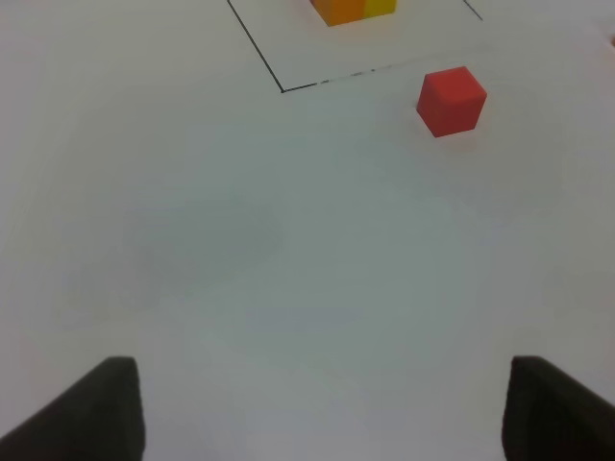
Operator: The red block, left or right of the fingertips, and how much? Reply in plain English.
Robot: The sideways correction needed to align the end effector with the red block is 11 cm to the right.
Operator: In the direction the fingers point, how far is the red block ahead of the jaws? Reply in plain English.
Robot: The along-axis distance from the fingertips to the red block works out to 38 cm.
